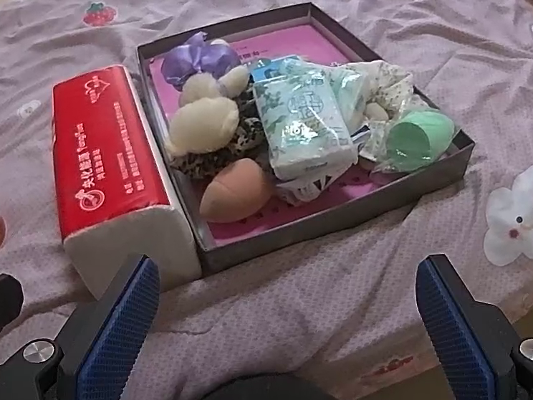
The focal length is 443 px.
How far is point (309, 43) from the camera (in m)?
0.519
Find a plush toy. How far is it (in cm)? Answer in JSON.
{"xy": [204, 120], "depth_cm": 31.1}
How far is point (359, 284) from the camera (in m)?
0.297
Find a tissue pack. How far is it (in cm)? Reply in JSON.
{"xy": [307, 120], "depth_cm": 29.6}
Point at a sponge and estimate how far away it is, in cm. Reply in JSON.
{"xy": [237, 191], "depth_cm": 30.6}
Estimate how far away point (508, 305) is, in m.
0.325
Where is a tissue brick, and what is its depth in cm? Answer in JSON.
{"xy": [106, 148], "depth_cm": 27.9}
